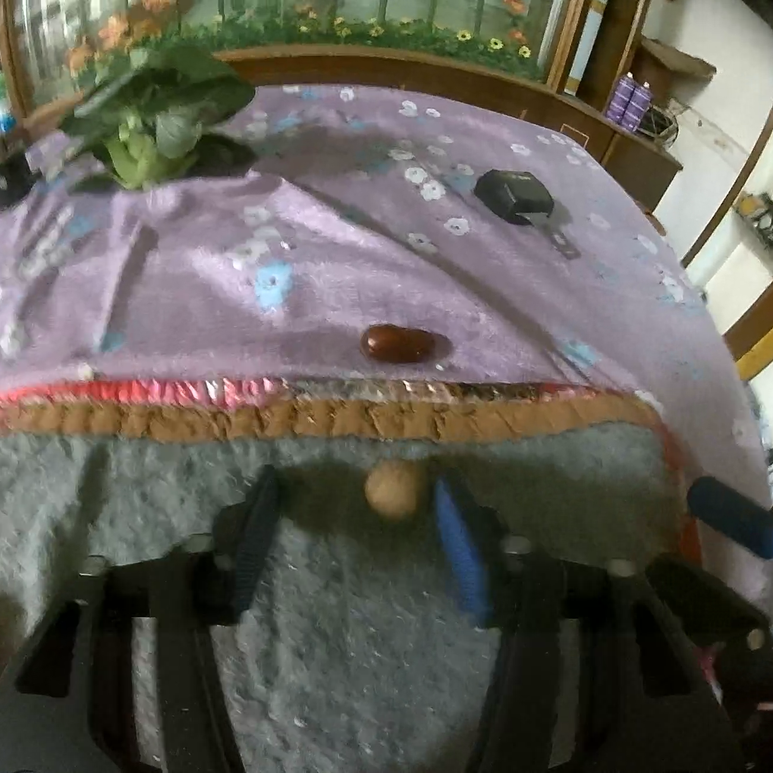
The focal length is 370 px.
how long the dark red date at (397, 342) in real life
3.3 centimetres
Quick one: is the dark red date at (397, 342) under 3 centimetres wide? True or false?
True
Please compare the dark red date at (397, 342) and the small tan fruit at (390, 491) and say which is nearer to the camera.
The small tan fruit
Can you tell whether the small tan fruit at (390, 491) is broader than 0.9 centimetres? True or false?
True
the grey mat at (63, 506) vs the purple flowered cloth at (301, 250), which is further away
The purple flowered cloth
